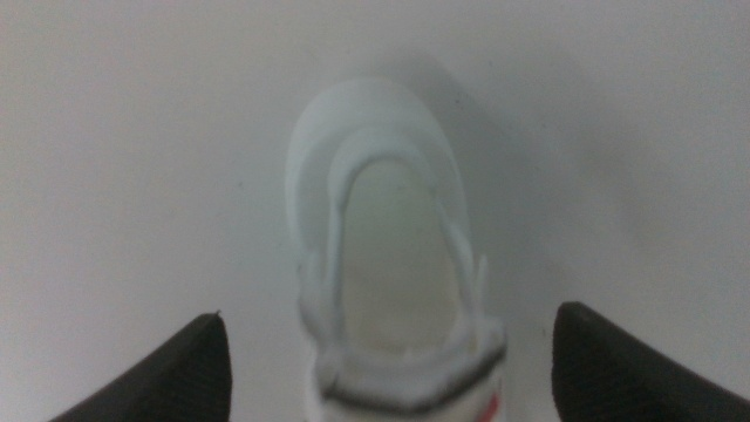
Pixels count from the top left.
The forward offset of the shoe from the gripper's fingertips along the gripper's axis is 5.0 cm.
The lateral shift required before the jaws line up with the shoe is 0.1 cm to the left.
